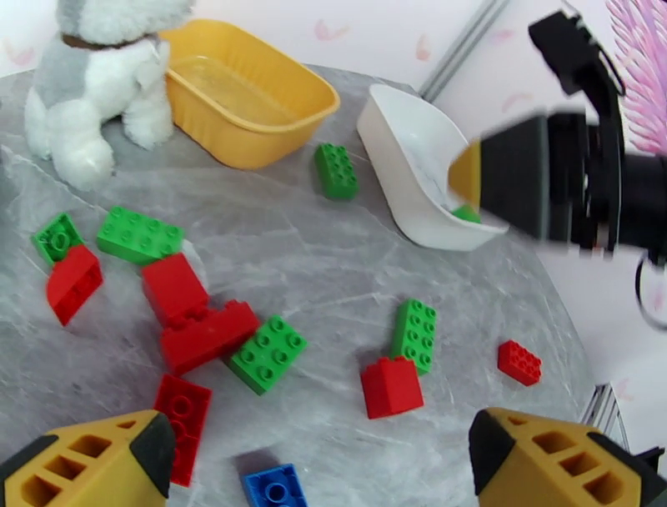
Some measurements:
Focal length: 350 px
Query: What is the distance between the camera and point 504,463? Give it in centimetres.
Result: 6.8
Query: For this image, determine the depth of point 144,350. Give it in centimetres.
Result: 20.6
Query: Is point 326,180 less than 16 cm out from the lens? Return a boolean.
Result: False
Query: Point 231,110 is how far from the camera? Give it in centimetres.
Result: 36.7
